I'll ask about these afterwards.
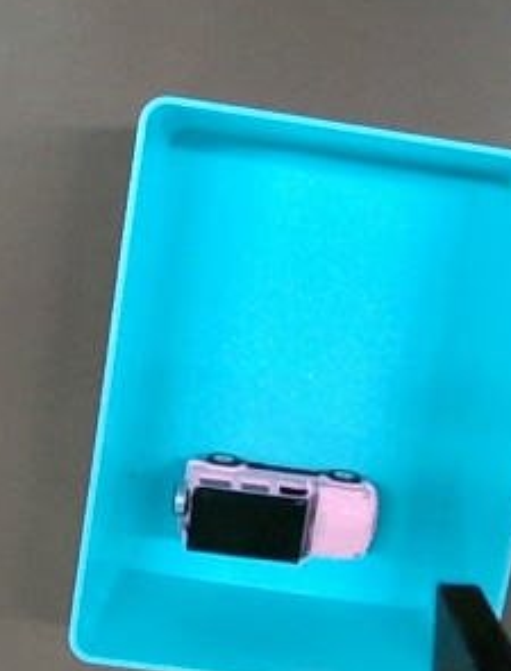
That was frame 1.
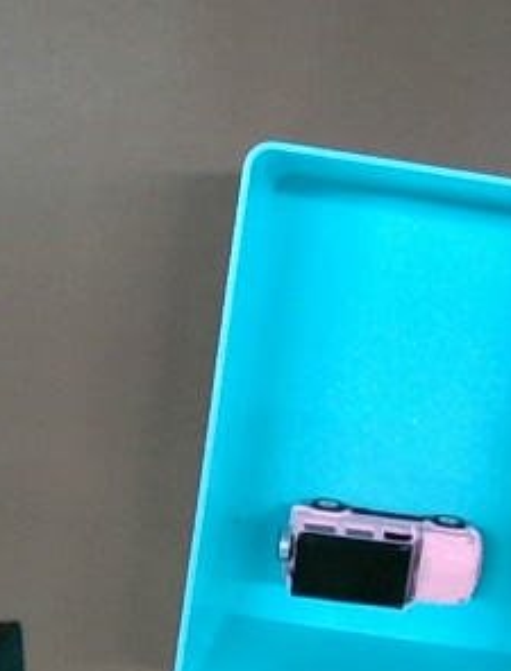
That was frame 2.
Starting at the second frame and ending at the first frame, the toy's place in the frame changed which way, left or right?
Left
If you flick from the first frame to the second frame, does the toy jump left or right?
Right
